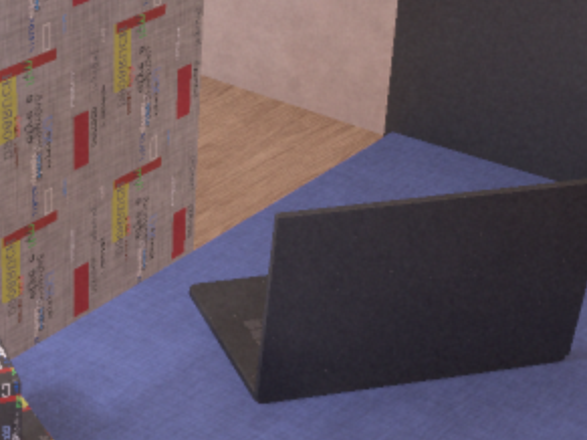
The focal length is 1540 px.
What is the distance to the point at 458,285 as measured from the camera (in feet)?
4.755

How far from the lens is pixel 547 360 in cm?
154.5

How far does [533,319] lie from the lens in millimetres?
1507

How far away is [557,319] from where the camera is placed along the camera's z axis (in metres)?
1.518

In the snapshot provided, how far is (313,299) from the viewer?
1.397 metres

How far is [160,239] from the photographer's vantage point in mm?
2257

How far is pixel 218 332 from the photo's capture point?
1537 millimetres
